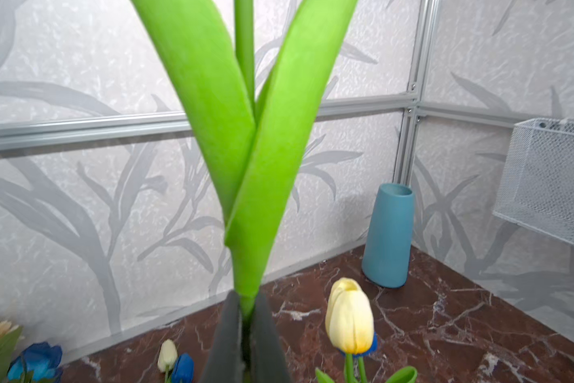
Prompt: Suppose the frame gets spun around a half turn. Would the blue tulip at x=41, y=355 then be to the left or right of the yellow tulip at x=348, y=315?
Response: Right

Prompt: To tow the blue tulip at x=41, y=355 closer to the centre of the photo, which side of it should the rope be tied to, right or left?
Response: Right

